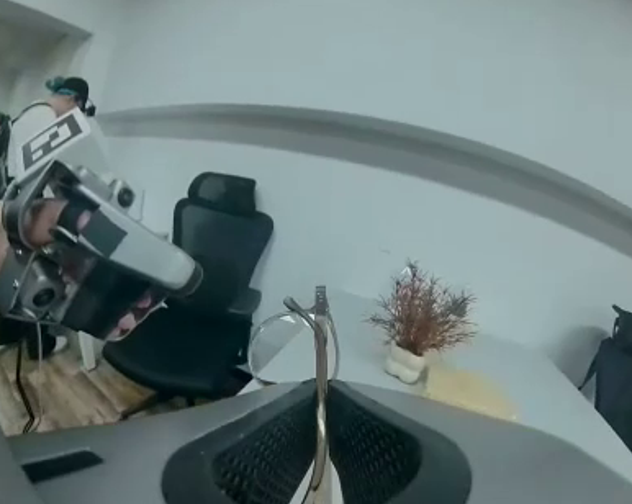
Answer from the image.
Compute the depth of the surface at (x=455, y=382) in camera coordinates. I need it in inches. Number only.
19

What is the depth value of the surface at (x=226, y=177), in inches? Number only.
45

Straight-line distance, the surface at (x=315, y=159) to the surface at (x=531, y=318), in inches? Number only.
49

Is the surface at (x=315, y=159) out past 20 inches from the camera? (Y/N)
Y

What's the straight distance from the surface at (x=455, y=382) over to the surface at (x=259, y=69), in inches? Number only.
54

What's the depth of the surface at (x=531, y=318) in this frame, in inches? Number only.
34

